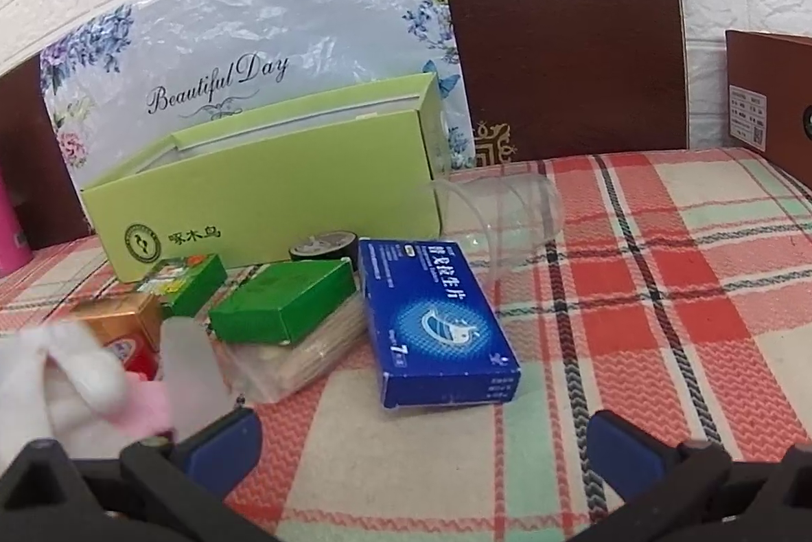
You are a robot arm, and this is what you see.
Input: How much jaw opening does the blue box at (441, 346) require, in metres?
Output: 0.056 m
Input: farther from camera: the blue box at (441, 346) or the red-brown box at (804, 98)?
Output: the red-brown box
